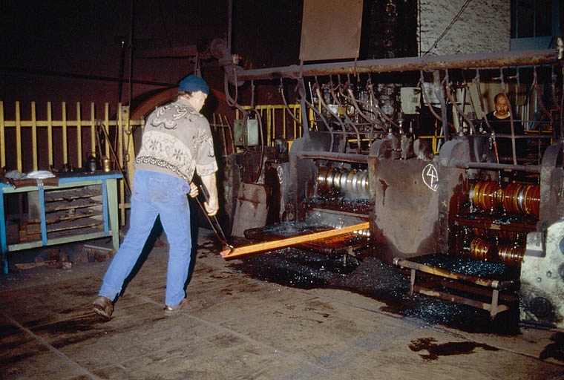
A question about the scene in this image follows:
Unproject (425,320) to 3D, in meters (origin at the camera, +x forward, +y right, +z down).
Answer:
(4.73, 1.45, 1.31)

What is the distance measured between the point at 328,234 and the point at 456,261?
2.00 metres

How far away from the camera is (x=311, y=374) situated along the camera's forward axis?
360cm

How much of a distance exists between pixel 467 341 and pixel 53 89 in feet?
27.3

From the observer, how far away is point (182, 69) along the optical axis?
10.8m

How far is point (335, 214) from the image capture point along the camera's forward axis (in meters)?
7.33

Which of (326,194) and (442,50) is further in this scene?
(442,50)

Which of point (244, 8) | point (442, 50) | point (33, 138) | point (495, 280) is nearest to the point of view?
point (495, 280)

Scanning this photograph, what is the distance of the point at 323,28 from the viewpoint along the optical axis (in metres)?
7.31

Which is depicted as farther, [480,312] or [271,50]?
[271,50]

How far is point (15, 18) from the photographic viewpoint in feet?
27.3

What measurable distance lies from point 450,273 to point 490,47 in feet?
51.9

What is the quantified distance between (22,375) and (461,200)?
5021 mm

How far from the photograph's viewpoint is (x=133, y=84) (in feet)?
33.2

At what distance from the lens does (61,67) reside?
29.6ft

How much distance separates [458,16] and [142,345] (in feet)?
56.2

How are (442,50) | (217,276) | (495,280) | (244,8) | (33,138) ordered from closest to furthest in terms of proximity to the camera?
(495,280) < (217,276) < (33,138) < (244,8) < (442,50)

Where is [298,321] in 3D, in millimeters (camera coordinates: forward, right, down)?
(4664, 166, 1309)

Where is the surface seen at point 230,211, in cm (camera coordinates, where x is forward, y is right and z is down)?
(889, -98, 40)

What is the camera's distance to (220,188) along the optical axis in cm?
942

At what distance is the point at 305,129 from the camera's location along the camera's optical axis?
7.79 meters

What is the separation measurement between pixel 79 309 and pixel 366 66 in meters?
4.74

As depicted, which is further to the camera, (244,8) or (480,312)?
(244,8)
